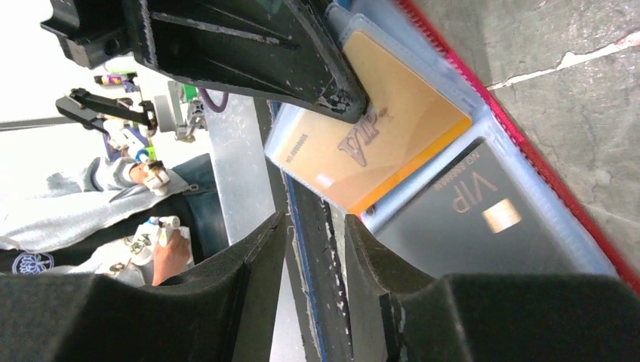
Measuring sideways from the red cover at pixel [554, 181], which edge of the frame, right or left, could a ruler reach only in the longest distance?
left
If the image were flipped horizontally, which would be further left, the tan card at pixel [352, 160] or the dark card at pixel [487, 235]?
the dark card
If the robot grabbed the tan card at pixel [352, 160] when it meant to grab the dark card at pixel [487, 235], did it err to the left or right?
left
